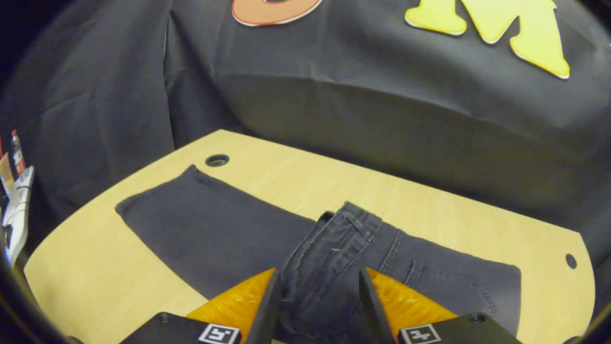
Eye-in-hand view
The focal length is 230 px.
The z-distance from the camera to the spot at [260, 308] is 0.09m.
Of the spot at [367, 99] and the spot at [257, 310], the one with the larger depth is the spot at [367, 99].
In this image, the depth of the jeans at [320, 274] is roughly 0.19m.
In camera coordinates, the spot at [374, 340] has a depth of 0.07m.
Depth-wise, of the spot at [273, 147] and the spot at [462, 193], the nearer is the spot at [462, 193].
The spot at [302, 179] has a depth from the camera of 0.43m.
